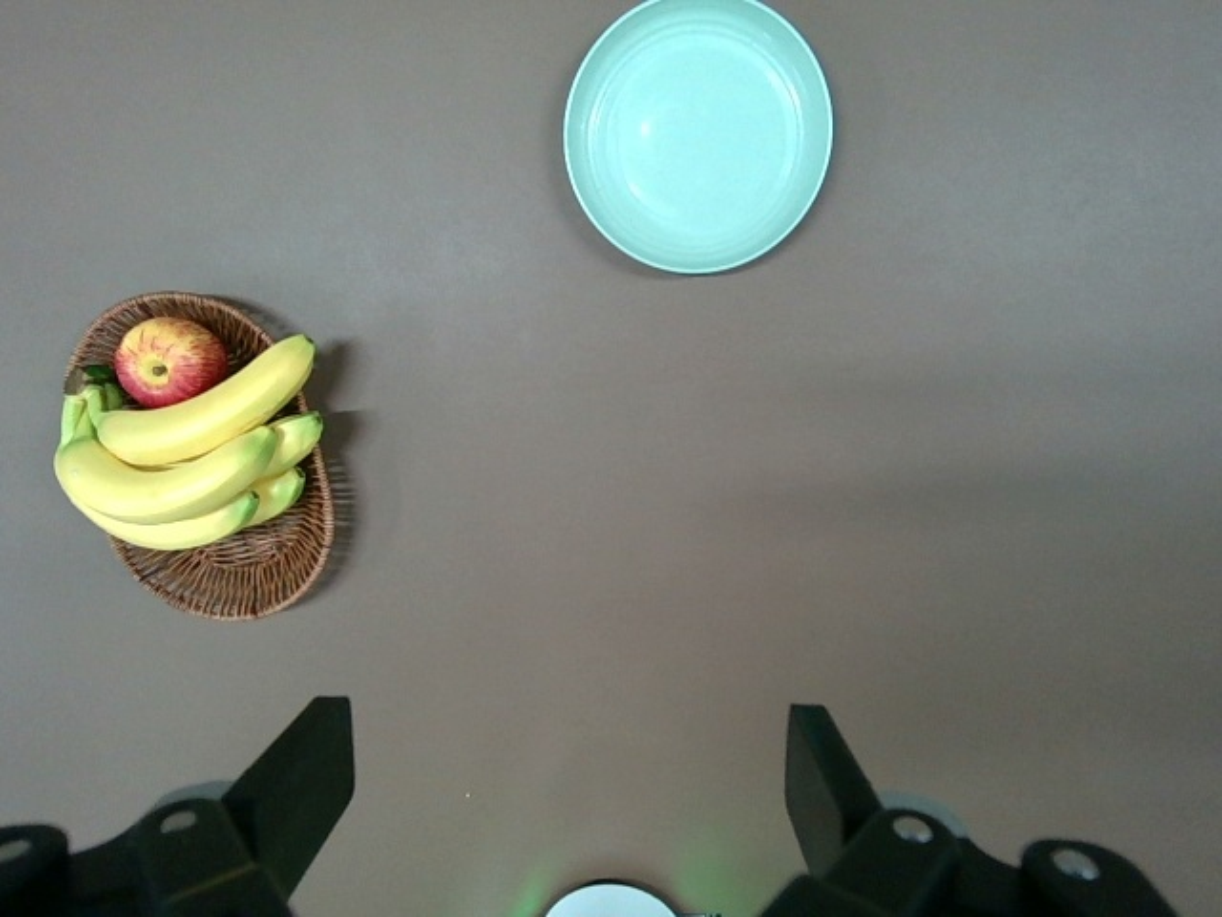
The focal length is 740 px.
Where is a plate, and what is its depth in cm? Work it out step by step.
Location: (697, 113)
Edge pixels: (564, 136), (831, 136)
Span in pixels = 831 - 564 = 267 px
Real span: about 19.9 cm
Distance from the camera = focal length * real span / span in pixels = 740 * 19.9 / 267 = 55.2 cm
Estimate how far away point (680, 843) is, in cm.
70.3
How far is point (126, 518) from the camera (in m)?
0.55
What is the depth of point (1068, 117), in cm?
55.6
